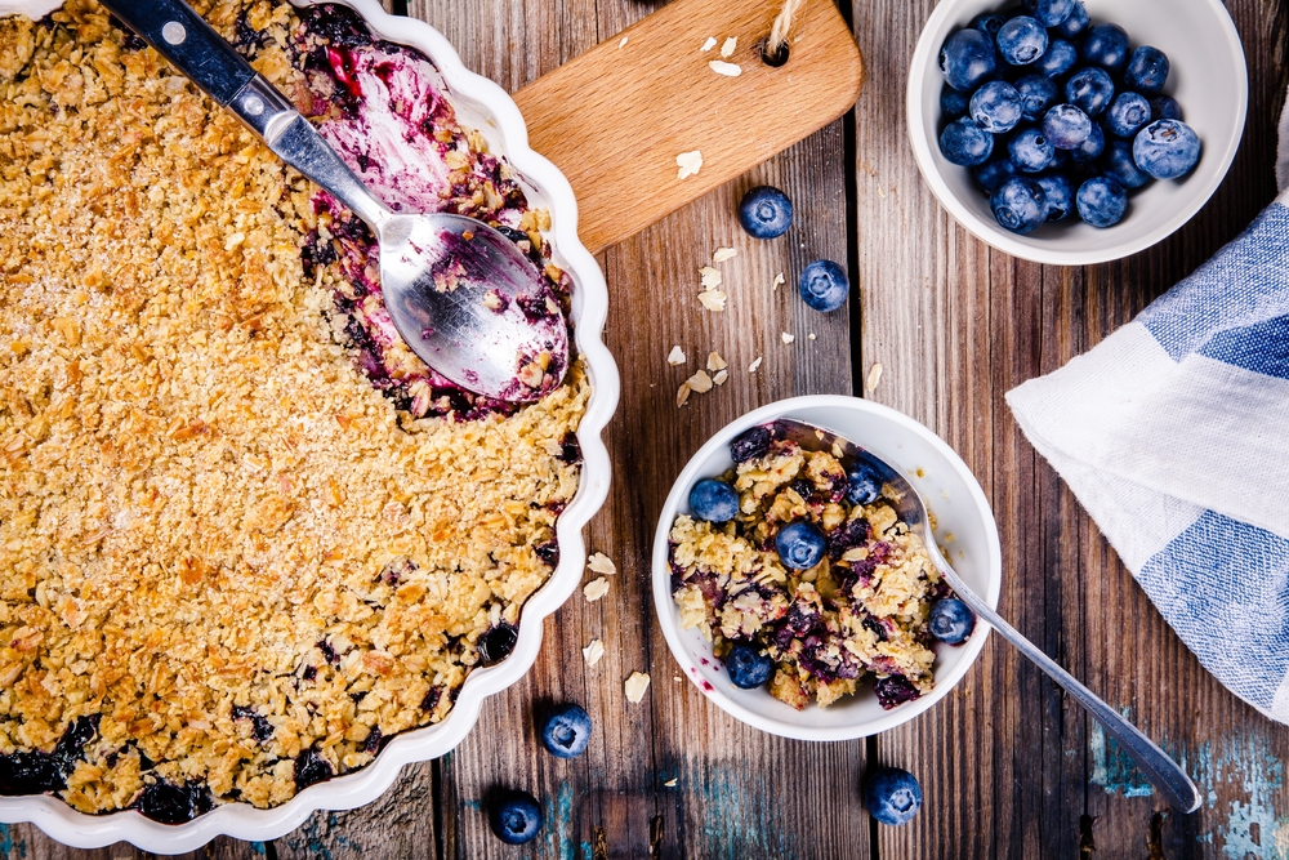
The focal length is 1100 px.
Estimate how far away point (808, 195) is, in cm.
34.1
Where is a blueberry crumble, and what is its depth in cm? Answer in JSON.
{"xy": [807, 579], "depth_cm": 31.6}
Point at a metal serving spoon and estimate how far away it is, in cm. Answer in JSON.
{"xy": [1064, 678], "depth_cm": 30.2}
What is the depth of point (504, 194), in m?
0.30
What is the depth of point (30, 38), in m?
0.29
